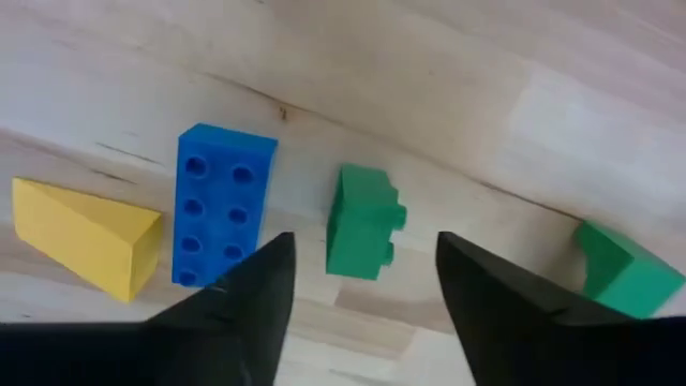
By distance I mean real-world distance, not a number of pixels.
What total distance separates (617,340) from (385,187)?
86 mm

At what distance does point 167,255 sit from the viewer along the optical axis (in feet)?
0.530

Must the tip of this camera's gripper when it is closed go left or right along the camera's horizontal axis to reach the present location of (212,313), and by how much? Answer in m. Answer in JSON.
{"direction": "left", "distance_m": 0.033}

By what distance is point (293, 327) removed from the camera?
0.183 m

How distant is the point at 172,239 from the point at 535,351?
14.6 centimetres

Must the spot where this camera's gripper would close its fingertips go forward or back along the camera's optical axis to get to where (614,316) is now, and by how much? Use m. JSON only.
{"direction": "back", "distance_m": 0.050}

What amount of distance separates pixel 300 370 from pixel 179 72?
0.165m

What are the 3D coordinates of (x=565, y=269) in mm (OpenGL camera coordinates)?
(111, -39, -170)

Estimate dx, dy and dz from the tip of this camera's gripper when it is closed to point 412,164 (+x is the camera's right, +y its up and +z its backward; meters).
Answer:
(0.019, 0.029, -0.036)

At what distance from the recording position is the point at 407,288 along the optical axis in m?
0.174

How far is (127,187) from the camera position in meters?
0.147

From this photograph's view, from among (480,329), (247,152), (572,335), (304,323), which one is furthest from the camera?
(304,323)

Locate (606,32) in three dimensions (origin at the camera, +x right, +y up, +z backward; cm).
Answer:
(9.6, 5.7, -12.5)

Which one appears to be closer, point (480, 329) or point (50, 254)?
point (480, 329)

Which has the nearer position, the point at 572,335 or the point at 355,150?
the point at 572,335

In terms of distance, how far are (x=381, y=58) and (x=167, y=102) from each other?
0.082 meters

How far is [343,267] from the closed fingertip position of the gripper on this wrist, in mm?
19

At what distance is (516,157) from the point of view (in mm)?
145

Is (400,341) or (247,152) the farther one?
(400,341)

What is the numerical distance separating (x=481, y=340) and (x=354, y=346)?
0.405 ft

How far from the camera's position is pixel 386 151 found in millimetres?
143

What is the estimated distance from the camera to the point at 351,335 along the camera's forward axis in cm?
18.6

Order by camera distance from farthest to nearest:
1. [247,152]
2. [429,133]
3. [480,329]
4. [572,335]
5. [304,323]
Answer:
[304,323]
[429,133]
[247,152]
[480,329]
[572,335]

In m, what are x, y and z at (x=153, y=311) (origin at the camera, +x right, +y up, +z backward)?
(-0.095, -0.062, -0.177)

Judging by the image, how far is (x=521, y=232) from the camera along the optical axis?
161 millimetres

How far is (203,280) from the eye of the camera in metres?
0.138

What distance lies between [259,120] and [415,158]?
0.211 feet
